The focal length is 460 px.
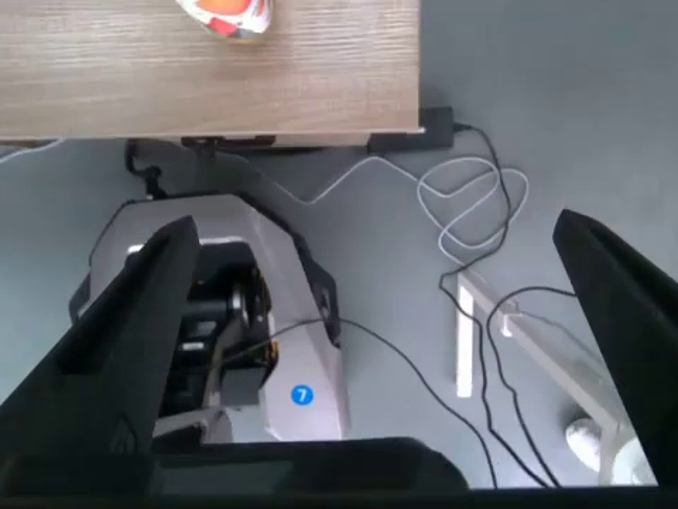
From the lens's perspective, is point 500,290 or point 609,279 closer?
point 609,279

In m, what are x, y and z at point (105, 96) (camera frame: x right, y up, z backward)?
(-0.211, 0.142, -0.413)

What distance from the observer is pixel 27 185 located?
3.744ft

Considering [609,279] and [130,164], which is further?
[130,164]

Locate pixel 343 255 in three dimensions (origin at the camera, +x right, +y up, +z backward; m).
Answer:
(0.013, -0.001, -1.209)

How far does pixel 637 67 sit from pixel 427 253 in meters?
0.68

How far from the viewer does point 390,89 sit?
1.360 feet

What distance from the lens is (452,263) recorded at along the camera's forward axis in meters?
1.21

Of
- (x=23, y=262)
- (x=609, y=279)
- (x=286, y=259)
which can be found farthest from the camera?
(x=23, y=262)

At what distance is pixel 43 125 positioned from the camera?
1.368 ft

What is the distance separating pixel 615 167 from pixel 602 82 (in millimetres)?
212

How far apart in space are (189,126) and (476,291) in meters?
0.86

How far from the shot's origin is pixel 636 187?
117.2 cm

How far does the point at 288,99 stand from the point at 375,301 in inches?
34.29

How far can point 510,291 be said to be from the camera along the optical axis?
121.8 cm

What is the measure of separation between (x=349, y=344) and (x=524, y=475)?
24.93 inches

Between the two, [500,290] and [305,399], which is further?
[500,290]

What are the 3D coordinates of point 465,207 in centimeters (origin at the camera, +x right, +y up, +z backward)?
(32.3, 12.1, -118.0)

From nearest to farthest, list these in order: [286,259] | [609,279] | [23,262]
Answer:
[609,279] → [286,259] → [23,262]

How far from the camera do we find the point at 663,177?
116.7 centimetres

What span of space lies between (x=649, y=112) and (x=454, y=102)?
0.49 m

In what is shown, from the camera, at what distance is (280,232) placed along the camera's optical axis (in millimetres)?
947

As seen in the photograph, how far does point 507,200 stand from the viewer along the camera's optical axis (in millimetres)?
1178
